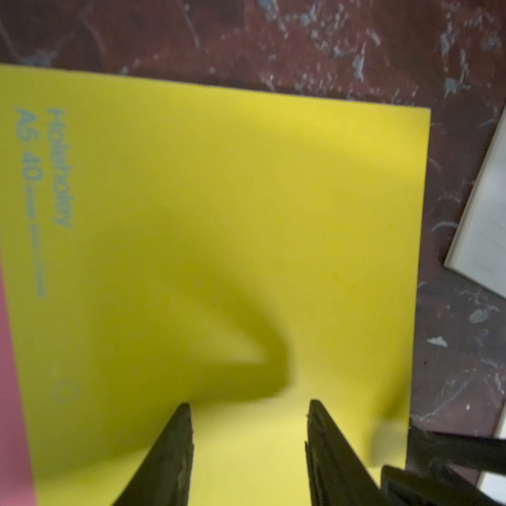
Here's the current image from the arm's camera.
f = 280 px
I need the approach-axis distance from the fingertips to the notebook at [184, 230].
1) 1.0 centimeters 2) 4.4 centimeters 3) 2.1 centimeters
3) 2.1 centimeters
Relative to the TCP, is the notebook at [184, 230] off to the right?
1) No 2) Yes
1) No
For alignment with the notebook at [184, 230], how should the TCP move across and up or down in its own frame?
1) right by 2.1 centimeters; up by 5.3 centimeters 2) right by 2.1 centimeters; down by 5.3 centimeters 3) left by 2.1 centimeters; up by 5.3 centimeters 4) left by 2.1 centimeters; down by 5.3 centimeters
3) left by 2.1 centimeters; up by 5.3 centimeters
